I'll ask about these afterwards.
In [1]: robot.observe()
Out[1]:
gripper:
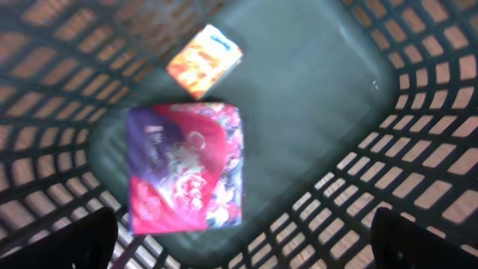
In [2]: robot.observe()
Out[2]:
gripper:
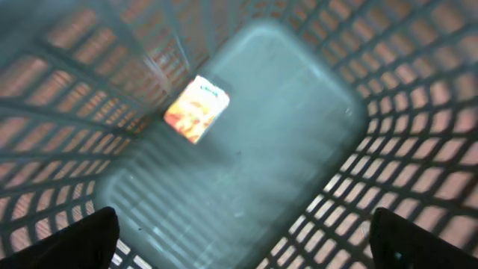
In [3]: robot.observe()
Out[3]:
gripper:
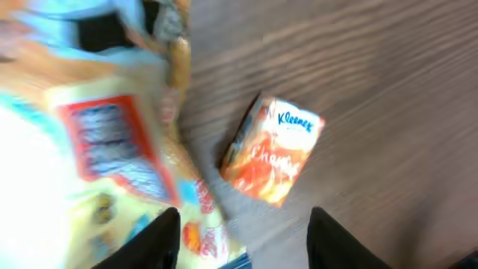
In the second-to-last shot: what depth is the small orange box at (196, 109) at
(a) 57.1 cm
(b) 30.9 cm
(b) 30.9 cm
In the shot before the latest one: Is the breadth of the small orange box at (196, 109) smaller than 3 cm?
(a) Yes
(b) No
(b) No
